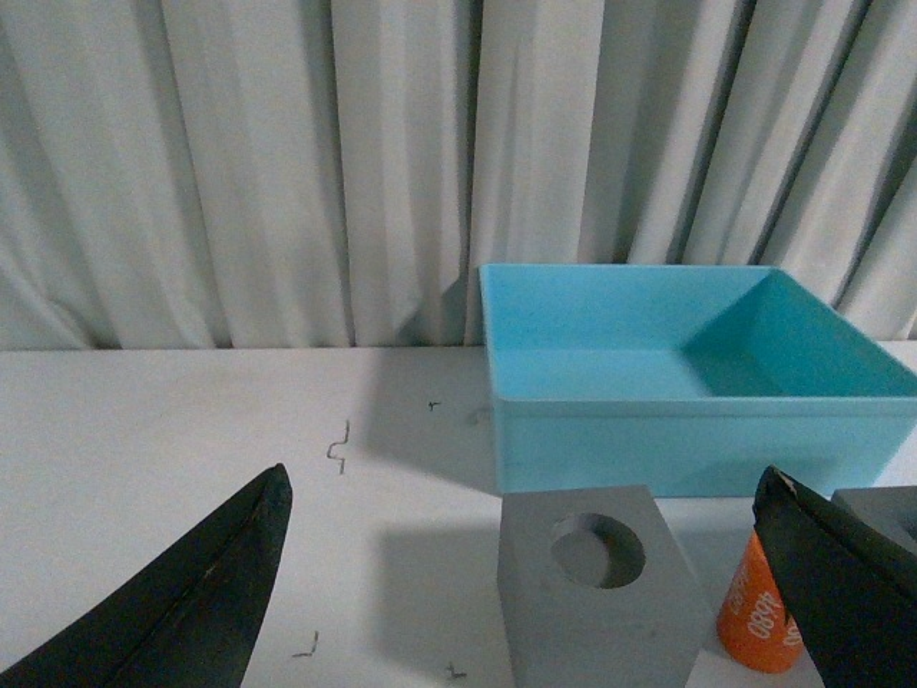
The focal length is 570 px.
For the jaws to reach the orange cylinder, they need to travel 15.6 cm right, 23.5 cm down and 12.0 cm forward.
